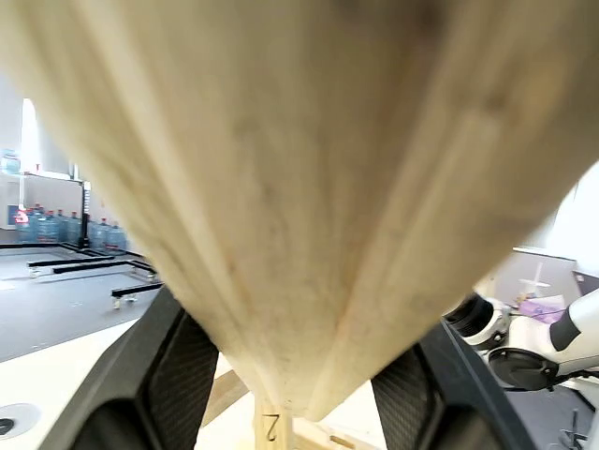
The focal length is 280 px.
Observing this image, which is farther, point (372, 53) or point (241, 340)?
point (241, 340)

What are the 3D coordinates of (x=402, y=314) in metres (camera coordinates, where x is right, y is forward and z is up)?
(0.022, 0.061, -0.015)

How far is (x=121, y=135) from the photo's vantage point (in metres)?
0.061

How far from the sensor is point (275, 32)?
4.9 centimetres

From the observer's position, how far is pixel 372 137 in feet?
0.174

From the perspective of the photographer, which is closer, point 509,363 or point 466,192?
point 466,192

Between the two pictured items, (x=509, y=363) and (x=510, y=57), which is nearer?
(x=510, y=57)

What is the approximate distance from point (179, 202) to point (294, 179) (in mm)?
29

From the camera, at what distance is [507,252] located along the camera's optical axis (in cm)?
6.1

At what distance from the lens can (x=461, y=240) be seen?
0.180 feet

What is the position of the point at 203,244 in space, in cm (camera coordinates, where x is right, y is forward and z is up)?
(-2.2, 6.5, 0.0)

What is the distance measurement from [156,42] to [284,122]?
1.09 inches

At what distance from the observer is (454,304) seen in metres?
0.061

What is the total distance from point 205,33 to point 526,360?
43.6 centimetres

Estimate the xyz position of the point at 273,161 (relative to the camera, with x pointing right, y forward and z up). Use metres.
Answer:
(-0.005, 0.055, 0.016)

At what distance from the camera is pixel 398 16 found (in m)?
0.049

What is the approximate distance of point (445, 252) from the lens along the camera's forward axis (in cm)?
5.6

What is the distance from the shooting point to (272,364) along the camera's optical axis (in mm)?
74

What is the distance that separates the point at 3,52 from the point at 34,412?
1.418 ft

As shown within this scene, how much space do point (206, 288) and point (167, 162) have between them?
0.099 feet
